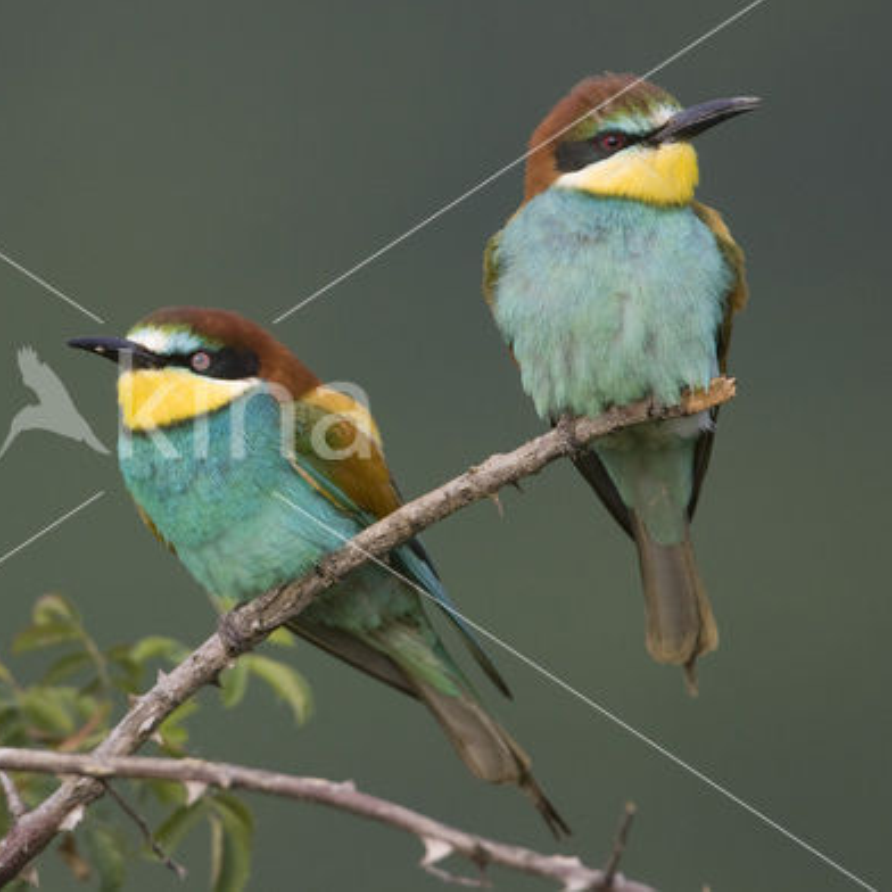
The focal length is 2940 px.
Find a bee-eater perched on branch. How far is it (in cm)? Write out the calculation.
Location: (624, 317)
Edge pixels: (601, 76), (692, 690)
Apparent size = √((692 - 601)² + (690 - 76)²) = 621 px
Real size ≈ 23.4 cm
Depth = focal length · real size / apparent size = 2940 · 23.4 / 621 = 110.8 cm
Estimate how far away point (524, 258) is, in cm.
112.0
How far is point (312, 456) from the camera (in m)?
1.138
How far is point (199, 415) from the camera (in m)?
1.112
